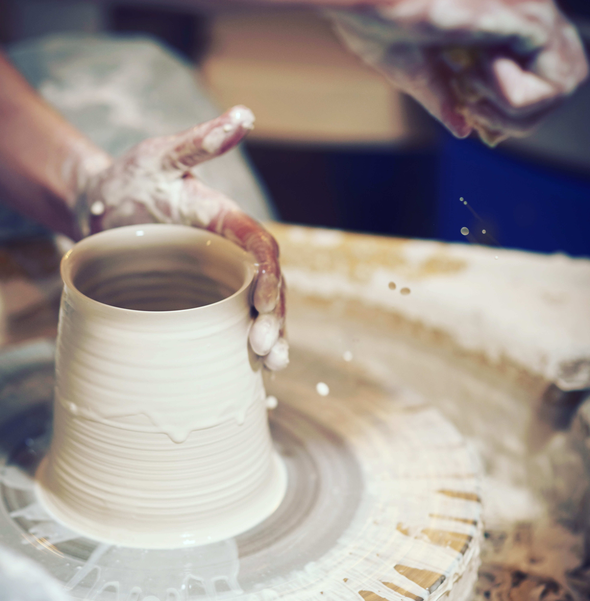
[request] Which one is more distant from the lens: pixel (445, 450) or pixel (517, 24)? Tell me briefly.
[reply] Probably pixel (445, 450).
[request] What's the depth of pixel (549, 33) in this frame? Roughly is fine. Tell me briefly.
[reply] 57 centimetres.
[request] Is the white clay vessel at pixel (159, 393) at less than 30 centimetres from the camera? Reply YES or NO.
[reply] NO
